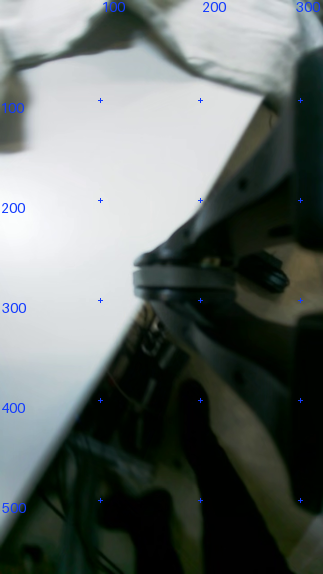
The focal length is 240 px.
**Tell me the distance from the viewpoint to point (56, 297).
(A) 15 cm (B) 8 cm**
A

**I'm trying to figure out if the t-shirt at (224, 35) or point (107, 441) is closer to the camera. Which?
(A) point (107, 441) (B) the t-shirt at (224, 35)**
B

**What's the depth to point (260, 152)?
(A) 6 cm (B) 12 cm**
A

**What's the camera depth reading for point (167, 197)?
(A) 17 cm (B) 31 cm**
A

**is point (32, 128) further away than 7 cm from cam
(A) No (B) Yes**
B

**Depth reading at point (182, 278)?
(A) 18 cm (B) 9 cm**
B

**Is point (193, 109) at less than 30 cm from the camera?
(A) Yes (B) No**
A

